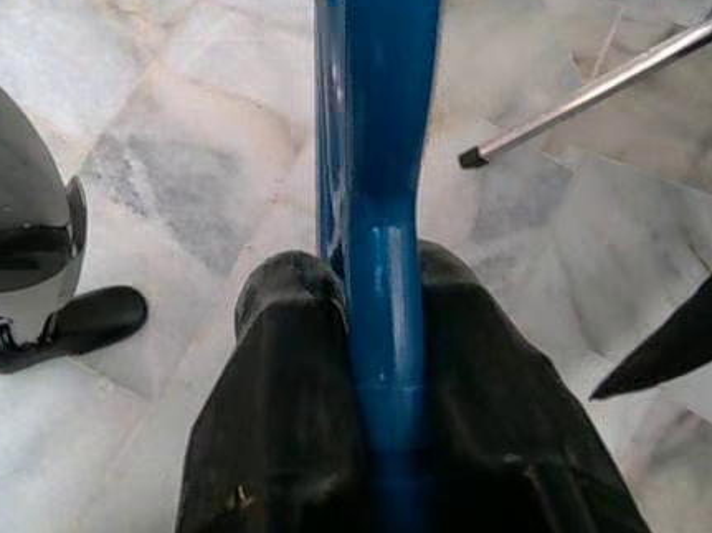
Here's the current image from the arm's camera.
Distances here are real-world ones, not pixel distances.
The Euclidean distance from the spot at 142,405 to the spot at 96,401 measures 5.3 centimeters.
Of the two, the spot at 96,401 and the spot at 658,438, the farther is the spot at 658,438.
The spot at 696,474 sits 89.6 centimeters from the camera.
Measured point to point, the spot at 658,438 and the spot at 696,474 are 6.4 centimeters apart.
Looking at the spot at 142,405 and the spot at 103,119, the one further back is the spot at 103,119.
